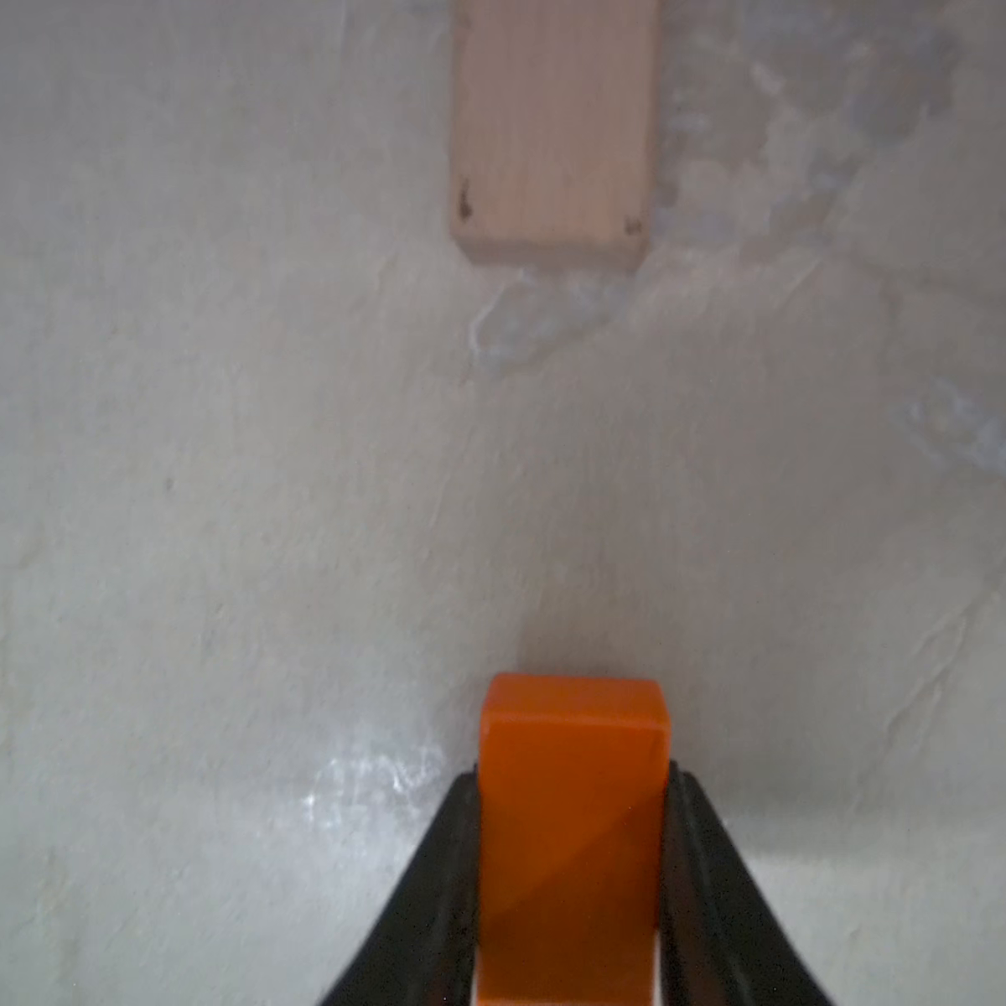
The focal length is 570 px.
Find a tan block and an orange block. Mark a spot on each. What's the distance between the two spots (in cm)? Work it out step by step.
Tan block: at (551, 132), depth ≈ 8.3 cm
Orange block: at (573, 835), depth ≈ 8.5 cm
Gap in the image plane ≈ 9.8 cm
Depth gap = 8.5 - 8.3 = 0.2 cm
Straight-line distance = √(gap in the image plane² + depth gap²) = √(9.8² + 0.2²) = 9.8 cm
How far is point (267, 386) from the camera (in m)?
0.100
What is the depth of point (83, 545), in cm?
10.3
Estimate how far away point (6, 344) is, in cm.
10.0
